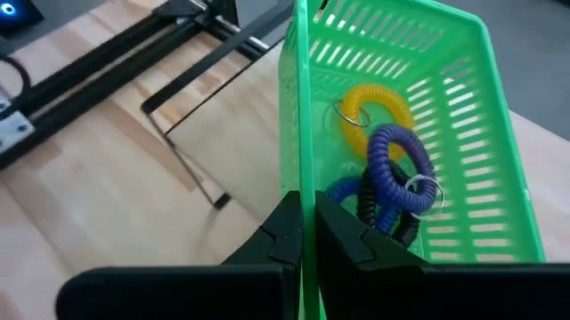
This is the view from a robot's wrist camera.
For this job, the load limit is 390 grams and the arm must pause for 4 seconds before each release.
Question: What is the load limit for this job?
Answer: The load limit is 390 grams.

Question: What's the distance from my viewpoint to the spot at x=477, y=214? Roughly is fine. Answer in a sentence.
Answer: The scene depth at the spot at x=477, y=214 is 162 mm.

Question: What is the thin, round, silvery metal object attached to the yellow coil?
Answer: Ring

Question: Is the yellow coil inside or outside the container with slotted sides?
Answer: Inside

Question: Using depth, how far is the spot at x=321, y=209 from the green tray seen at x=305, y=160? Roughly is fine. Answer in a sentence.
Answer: The direct distance between the spot at x=321, y=209 and the green tray seen at x=305, y=160 works out to 19 mm.

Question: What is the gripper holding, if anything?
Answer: The gripper is holding the side of a green plastic basket.

